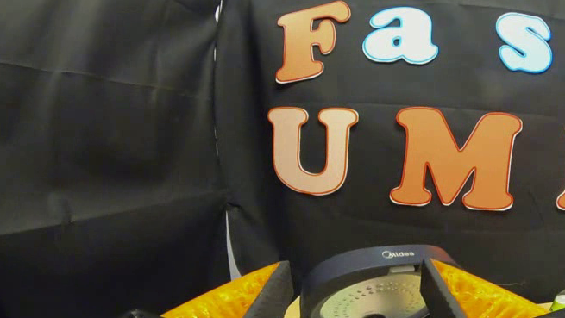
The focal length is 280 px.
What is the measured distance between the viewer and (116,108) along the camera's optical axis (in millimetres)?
679

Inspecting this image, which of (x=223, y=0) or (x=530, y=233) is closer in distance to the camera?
(x=530, y=233)

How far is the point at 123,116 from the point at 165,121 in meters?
0.171

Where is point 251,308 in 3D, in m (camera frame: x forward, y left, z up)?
(0.111, 0.019, -0.078)

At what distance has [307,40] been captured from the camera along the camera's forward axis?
0.901m

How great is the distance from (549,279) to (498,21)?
39.47 inches

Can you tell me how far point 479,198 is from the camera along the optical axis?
636 mm

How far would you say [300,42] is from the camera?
0.915 m

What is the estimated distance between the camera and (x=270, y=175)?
41.66 inches

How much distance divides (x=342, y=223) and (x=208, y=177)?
0.535m

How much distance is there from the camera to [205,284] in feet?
3.124

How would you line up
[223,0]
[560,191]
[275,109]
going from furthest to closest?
[223,0] > [275,109] > [560,191]

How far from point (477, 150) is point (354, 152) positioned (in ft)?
1.230

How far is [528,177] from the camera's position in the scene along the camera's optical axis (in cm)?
55.3

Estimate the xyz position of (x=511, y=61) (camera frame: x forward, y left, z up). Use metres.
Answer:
(0.561, -0.658, 0.335)

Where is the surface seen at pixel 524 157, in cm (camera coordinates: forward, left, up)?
(55.9, -67.1, -0.3)

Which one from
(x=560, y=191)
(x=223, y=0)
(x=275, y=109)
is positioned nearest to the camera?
(x=560, y=191)

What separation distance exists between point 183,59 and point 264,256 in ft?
3.078

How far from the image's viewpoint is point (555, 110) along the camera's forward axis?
0.494 metres

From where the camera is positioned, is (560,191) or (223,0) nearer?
(560,191)

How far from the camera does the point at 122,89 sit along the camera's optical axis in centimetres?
69.7

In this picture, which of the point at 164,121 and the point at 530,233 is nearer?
the point at 530,233

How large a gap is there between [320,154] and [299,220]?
0.950ft
